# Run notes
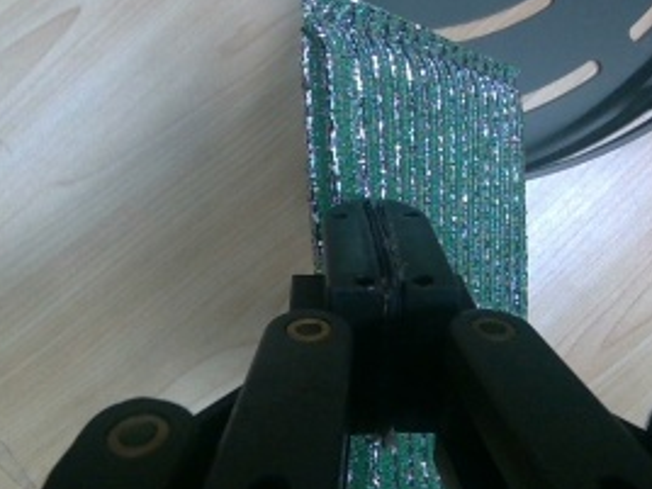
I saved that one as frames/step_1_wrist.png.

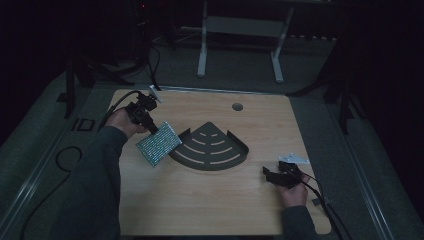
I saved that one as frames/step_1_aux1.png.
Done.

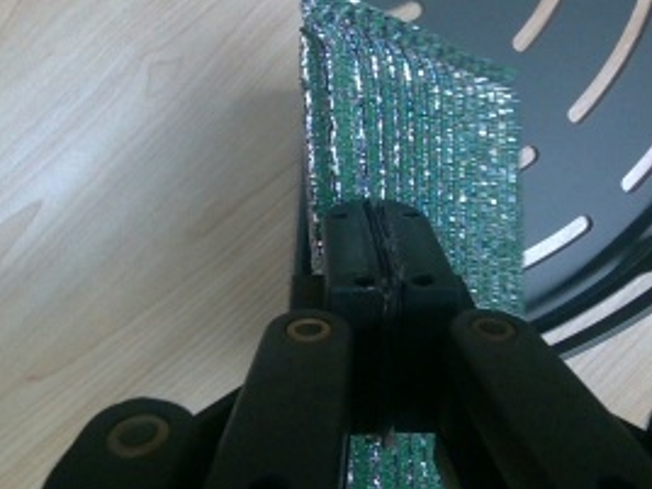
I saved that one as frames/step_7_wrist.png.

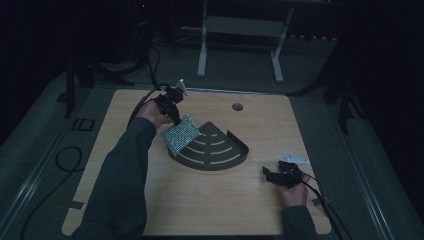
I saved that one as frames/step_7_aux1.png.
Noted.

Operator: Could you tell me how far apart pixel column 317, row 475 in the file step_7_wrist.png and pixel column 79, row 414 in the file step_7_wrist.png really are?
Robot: I get 21.2cm.
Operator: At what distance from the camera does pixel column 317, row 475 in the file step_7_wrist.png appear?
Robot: That's 5.1cm.
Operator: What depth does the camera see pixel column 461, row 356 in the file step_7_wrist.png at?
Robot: Pixel column 461, row 356 in the file step_7_wrist.png sits about 7.1cm away.
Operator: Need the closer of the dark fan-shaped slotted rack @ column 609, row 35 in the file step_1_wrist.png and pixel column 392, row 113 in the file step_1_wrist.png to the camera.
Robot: Pixel column 392, row 113 in the file step_1_wrist.png is in front.
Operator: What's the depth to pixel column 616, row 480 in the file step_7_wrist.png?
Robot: About 5.0cm.
